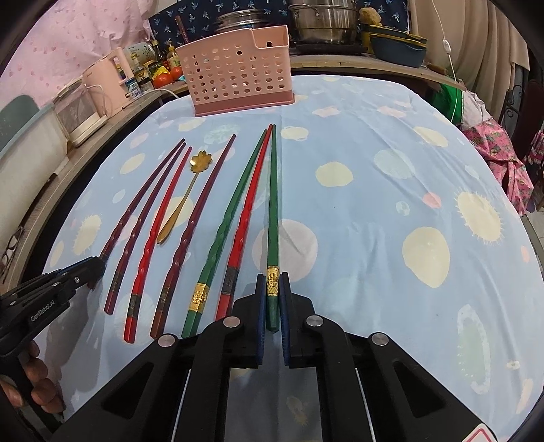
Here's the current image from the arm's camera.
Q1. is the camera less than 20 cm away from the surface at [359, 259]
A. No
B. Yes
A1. B.

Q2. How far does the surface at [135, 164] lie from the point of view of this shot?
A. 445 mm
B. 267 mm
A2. B.

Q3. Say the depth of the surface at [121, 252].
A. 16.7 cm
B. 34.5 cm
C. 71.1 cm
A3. A.

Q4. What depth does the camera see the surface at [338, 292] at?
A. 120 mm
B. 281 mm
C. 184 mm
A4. A.

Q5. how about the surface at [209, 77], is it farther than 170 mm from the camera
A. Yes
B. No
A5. A.

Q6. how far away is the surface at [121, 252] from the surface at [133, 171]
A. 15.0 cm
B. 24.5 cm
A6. A.

